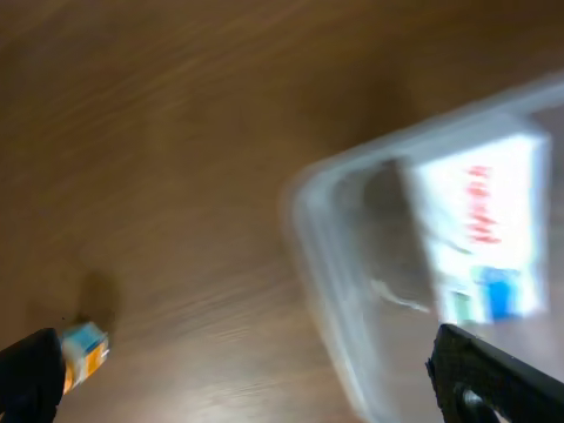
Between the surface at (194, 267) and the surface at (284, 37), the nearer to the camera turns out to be the surface at (284, 37).
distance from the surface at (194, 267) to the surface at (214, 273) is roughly 1.7 cm
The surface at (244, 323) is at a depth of 29.7 cm.
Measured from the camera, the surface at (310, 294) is 28.1 cm away.
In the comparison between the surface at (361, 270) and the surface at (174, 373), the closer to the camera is the surface at (361, 270).
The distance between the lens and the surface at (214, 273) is 29.4 cm.
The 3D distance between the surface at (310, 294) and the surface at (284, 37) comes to 17.8 cm.
